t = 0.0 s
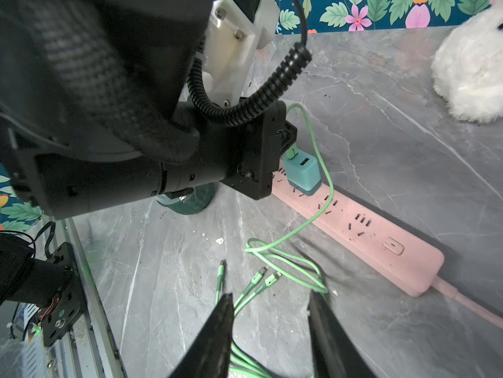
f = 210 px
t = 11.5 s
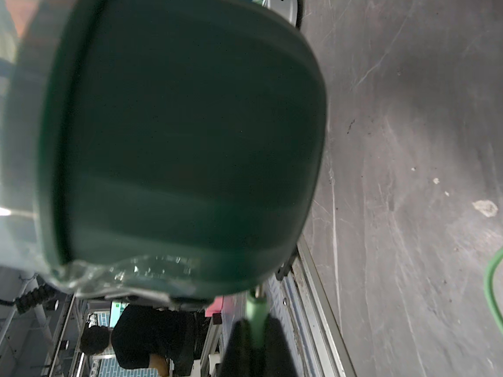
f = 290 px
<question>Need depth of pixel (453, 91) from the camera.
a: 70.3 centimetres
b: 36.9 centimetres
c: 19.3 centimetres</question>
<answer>c</answer>
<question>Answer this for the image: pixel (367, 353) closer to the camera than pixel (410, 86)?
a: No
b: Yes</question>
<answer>a</answer>
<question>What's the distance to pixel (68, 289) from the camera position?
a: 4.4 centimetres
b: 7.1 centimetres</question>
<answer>b</answer>
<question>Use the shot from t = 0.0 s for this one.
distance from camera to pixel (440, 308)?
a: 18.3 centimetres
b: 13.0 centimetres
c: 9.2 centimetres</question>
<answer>a</answer>
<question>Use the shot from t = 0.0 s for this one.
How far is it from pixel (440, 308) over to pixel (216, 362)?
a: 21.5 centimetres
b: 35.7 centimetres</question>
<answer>a</answer>
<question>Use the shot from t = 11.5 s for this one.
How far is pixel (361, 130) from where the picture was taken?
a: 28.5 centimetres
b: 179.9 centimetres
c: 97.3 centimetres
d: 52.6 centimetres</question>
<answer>a</answer>
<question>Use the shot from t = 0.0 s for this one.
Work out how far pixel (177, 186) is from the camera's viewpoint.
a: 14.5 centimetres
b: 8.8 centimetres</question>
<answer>a</answer>
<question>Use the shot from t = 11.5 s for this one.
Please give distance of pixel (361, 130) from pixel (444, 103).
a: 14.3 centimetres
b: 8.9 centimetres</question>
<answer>b</answer>
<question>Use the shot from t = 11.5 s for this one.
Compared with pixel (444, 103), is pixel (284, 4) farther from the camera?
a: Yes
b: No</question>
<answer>a</answer>
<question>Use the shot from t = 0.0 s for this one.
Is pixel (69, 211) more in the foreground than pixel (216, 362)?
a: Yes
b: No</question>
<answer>b</answer>
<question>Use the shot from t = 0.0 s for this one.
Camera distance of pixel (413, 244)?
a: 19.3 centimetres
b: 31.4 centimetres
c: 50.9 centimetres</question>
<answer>a</answer>
